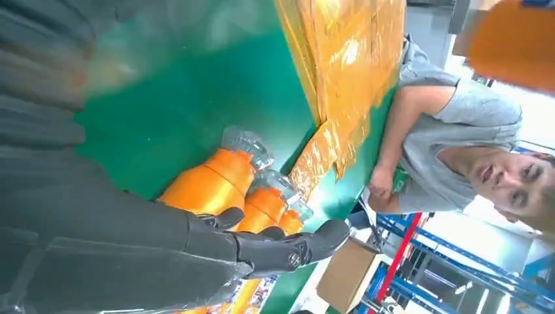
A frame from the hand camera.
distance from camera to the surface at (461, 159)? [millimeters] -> Approx. 769 mm.
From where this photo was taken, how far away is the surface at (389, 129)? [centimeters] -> Approx. 79.4 cm.
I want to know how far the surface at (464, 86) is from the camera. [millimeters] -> Approx. 708 mm.
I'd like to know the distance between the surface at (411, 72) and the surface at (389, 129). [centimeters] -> Approx. 20.7 cm.
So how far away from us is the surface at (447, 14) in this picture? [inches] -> Approx. 40.3 in.
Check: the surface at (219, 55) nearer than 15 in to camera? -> Yes.
